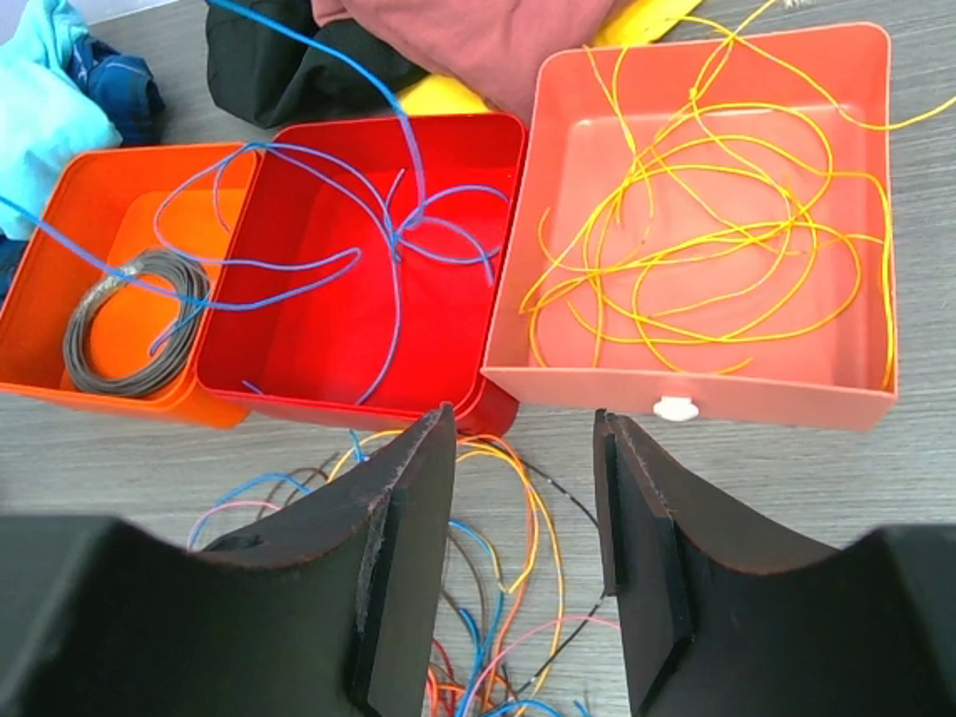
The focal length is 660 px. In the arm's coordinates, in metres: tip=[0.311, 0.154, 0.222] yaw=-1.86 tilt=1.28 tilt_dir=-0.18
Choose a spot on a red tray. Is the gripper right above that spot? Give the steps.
Red tray: at (310, 350)
Spot straight below the gripper: (661, 537)
Error right in the picture: about -0.220 m
Error up in the picture: about 0.123 m
Picture right, in the arm's axes = (cos(yaw), sin(yaw)) = (cos(-1.86), sin(-1.86)) = (-0.285, -0.958)
Picture up, in the arm's axes = (-sin(yaw), cos(yaw)) = (0.958, -0.285)
Move = error right * picture right + error up * picture up = -0.220 * (-0.285, -0.958) + 0.123 * (0.958, -0.285) = (0.181, 0.176) m
Goal = tip + move = (0.311, 0.154) + (0.181, 0.176) = (0.492, 0.330) m
Length of the move = sqrt(0.181^2 + 0.176^2) = 0.252 m
Lined up (within 0.02 m)? 0.252 >= 0.02, so no
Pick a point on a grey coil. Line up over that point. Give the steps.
Grey coil: at (179, 271)
Spot straight below the gripper: (661, 537)
Error right in the picture: about -0.335 m
Error up in the picture: about 0.193 m
Picture right, in the arm's axes = (cos(yaw), sin(yaw)) = (cos(-1.86), sin(-1.86)) = (-0.285, -0.958)
Picture up, in the arm's axes = (-sin(yaw), cos(yaw)) = (0.958, -0.285)
Move = error right * picture right + error up * picture up = -0.335 * (-0.285, -0.958) + 0.193 * (0.958, -0.285) = (0.280, 0.266) m
Goal = tip + move = (0.311, 0.154) + (0.280, 0.266) = (0.591, 0.420) m
Length of the move = sqrt(0.280^2 + 0.266^2) = 0.386 m
Lined up to begin with (within 0.02 m)? 0.386 >= 0.02, so no
